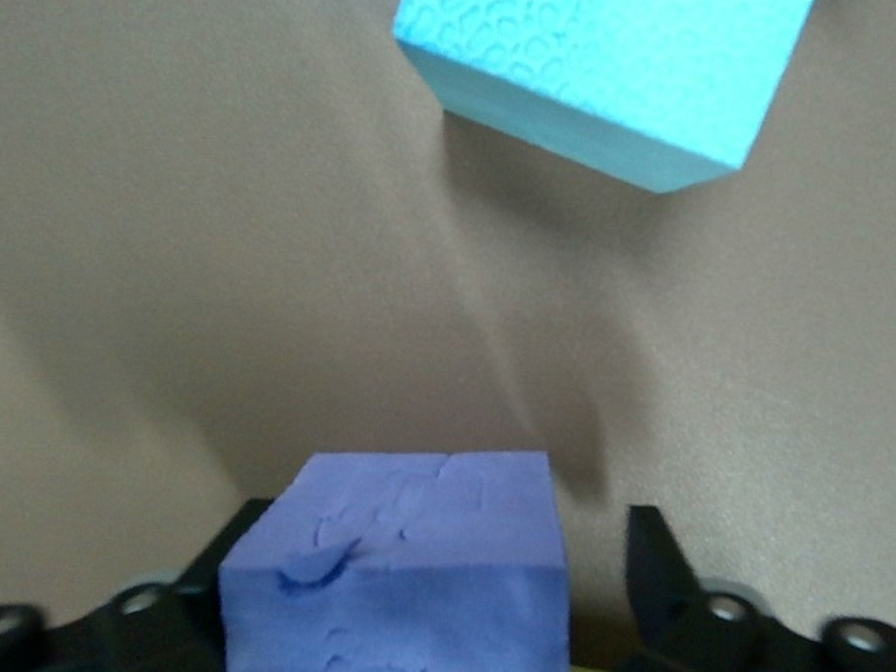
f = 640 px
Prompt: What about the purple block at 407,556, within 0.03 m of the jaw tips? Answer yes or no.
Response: No.

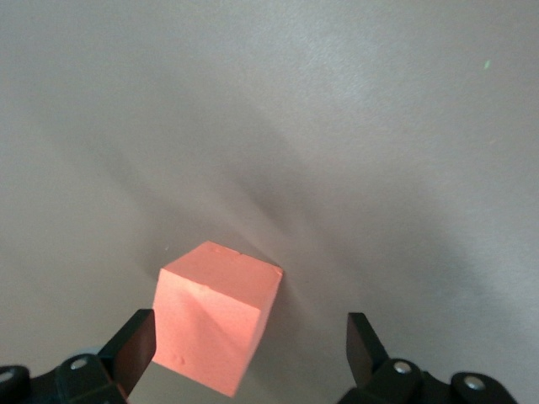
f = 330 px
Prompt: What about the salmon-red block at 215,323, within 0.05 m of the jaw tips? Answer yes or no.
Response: Yes.

